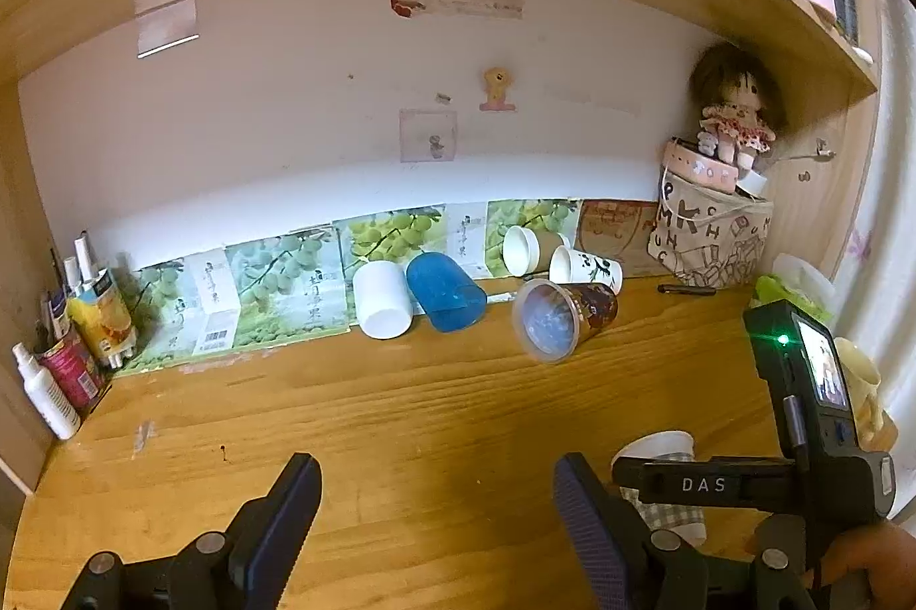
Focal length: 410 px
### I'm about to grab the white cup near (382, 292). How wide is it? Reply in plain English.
It measures about 6.3 cm.

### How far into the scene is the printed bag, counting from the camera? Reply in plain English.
That's 49.7 cm.

